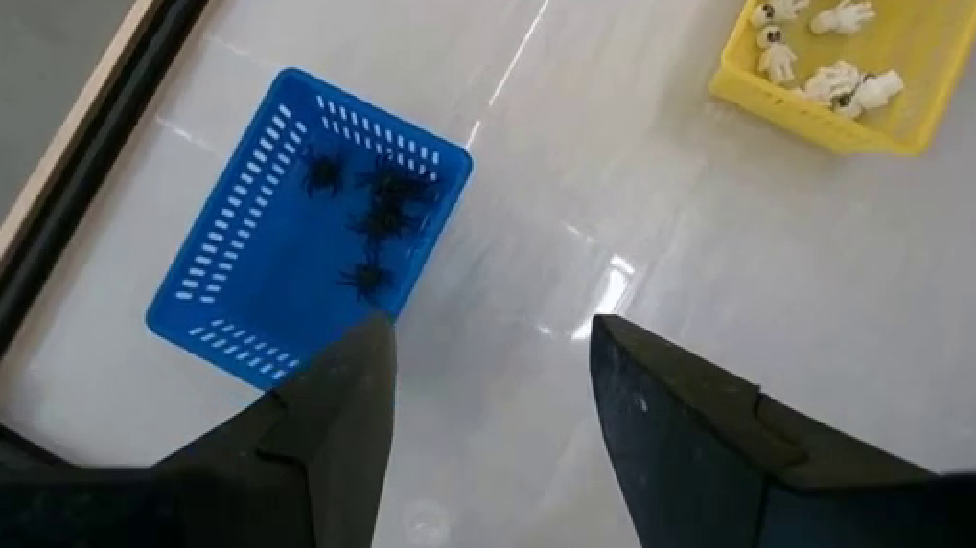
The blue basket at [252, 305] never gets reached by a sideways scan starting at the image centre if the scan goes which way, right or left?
right

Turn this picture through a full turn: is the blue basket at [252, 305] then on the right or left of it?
left

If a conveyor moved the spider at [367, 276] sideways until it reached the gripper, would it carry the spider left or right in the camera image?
right

